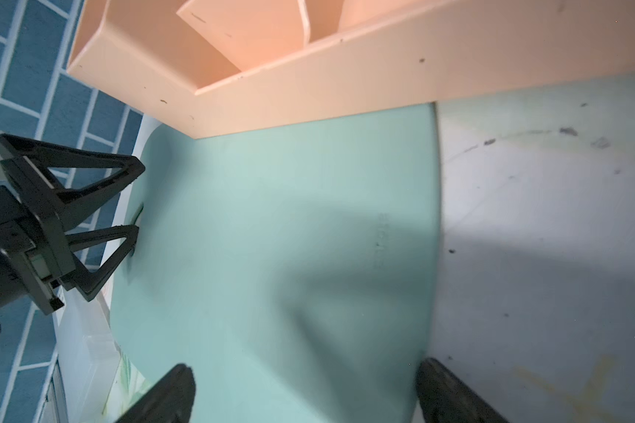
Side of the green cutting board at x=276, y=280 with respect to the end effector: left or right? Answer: I'm going with left.
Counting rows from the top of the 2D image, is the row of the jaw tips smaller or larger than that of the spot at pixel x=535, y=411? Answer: The row number is smaller for the jaw tips.
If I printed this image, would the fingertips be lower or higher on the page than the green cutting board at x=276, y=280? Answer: In the image, the fingertips appear lower than the green cutting board at x=276, y=280.
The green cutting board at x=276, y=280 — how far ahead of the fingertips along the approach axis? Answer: 0.048 meters from the fingertips.
